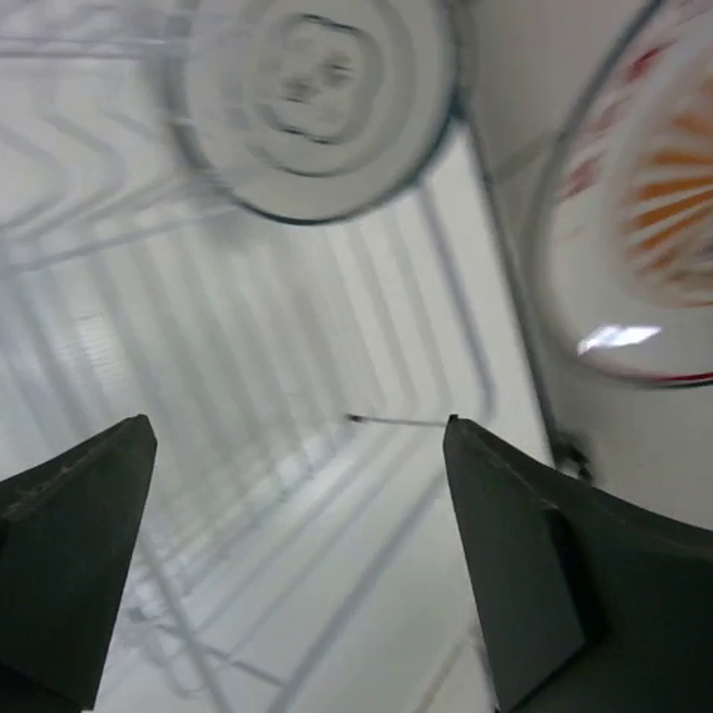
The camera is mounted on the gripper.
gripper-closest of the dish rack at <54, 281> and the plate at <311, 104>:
the dish rack
